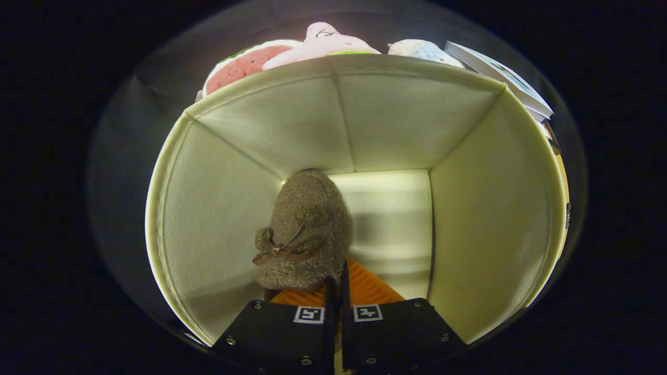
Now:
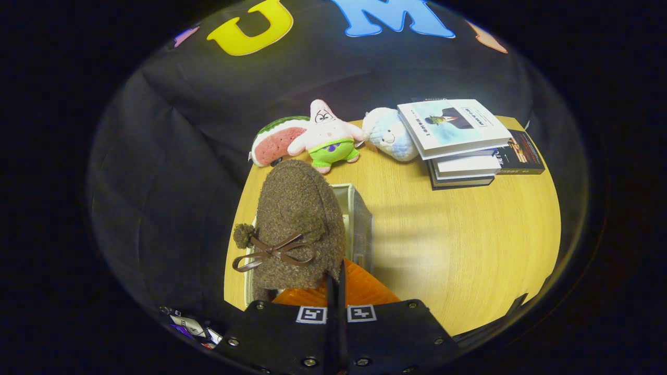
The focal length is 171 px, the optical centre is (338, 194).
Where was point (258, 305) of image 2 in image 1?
on the gripper
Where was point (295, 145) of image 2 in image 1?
[276, 60]
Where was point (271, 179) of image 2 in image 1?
moved
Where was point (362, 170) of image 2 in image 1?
hidden
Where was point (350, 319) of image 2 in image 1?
on the gripper
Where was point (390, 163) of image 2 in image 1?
hidden
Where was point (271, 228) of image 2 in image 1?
moved
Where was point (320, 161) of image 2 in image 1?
hidden
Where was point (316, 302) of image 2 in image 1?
on the gripper
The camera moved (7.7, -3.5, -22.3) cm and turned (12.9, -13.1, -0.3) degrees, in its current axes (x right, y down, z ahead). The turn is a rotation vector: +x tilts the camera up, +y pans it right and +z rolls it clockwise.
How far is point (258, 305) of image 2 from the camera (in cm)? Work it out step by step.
In image 1: it moves with the camera, so can't triangulate
Estimated depth ≈ 6.4 cm
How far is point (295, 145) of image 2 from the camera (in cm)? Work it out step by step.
In image 1: (276, 60)
Lens distortion: too large to triangulate
Estimated depth ≈ 46.1 cm
